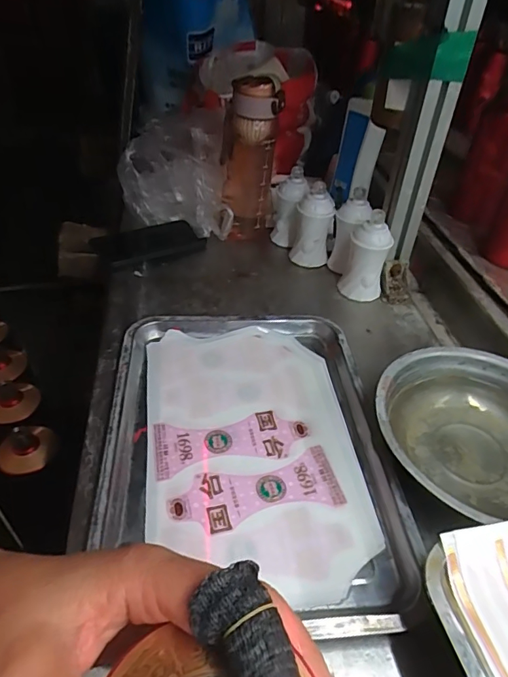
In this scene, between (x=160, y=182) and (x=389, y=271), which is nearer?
(x=389, y=271)

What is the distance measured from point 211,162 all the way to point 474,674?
0.719 meters

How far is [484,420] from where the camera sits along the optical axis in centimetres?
46.8

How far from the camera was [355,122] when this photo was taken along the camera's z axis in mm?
766

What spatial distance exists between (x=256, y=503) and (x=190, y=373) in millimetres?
167

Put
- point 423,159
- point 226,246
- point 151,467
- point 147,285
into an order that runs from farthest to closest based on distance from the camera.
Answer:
point 226,246
point 147,285
point 423,159
point 151,467

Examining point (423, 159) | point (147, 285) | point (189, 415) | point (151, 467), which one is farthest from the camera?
point (147, 285)

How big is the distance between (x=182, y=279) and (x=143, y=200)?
0.647 ft

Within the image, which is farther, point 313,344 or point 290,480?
point 313,344

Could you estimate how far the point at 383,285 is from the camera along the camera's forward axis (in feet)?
2.131

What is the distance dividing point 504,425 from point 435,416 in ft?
0.220

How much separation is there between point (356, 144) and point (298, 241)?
23.8 centimetres

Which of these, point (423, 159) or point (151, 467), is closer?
point (151, 467)

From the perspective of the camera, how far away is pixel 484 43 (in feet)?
3.818

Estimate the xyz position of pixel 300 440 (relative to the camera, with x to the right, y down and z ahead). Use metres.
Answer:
(0.046, 0.101, 0.445)

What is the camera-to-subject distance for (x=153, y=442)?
0.431 m

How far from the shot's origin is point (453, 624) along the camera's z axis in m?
0.274

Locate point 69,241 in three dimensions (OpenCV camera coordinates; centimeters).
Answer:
(-36.3, -19.1, 89.3)

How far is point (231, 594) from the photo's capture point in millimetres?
155

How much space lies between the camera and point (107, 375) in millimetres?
491

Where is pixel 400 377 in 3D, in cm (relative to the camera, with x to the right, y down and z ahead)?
(15.1, 4.0, 46.6)

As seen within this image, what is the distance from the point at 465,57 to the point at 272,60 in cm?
56.8

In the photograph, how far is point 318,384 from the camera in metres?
0.500
